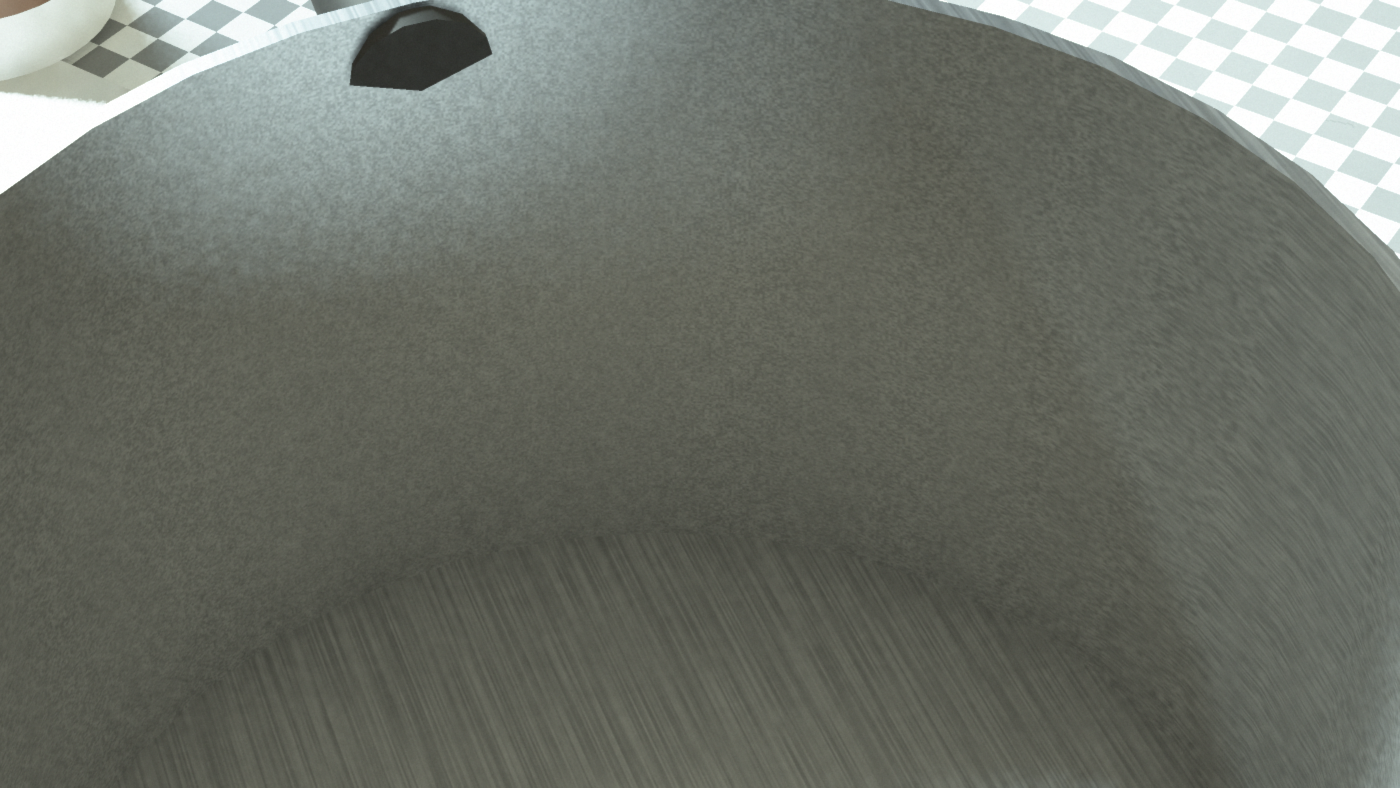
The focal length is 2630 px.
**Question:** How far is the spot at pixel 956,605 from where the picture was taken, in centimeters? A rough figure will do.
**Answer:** 44

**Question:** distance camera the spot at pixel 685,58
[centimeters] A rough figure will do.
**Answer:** 39

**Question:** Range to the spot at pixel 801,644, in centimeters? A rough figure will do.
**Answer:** 43

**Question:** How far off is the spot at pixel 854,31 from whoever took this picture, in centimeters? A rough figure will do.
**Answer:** 38

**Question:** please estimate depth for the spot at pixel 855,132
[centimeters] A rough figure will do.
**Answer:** 39

